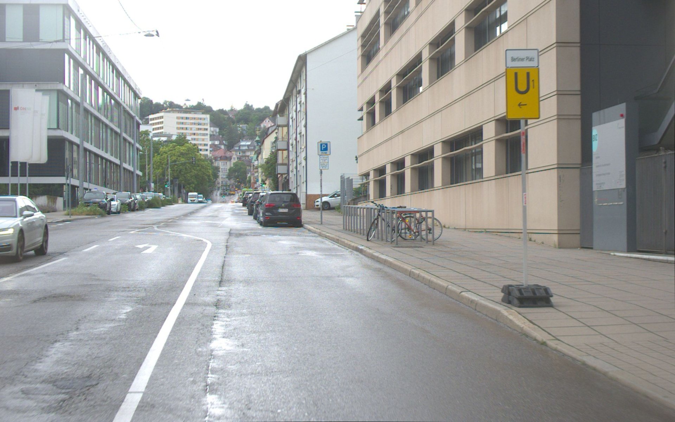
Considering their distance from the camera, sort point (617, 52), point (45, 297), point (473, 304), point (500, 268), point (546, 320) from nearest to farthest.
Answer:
1. point (546, 320)
2. point (473, 304)
3. point (45, 297)
4. point (500, 268)
5. point (617, 52)

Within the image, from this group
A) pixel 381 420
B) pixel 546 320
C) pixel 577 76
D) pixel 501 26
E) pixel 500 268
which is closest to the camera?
pixel 381 420

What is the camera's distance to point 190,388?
921 centimetres

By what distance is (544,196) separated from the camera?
3203cm

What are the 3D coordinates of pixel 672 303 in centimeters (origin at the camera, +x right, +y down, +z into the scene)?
(402, 115, 1440)

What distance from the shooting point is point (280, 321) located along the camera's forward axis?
45.8ft

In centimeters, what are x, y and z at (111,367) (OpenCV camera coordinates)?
(-192, 137, 1035)

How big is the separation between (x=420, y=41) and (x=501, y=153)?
18.4 metres

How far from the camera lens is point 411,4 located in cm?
5931

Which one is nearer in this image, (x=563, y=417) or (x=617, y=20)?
(x=563, y=417)

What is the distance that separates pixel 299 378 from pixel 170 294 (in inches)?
312

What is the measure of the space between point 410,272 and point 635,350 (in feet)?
33.8

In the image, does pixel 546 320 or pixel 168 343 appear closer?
pixel 168 343

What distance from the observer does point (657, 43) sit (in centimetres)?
3182

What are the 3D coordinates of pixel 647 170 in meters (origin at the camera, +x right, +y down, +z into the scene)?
(6.58, -0.77, 25.43)

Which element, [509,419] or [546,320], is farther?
[546,320]

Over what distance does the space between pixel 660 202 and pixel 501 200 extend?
1290 cm

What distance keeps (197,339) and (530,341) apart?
3489 millimetres

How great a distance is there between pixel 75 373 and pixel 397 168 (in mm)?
53258

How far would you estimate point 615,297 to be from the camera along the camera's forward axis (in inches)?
600

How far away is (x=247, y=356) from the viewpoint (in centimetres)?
1106

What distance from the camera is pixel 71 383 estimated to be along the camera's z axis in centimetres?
962

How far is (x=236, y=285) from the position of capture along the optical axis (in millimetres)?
18870
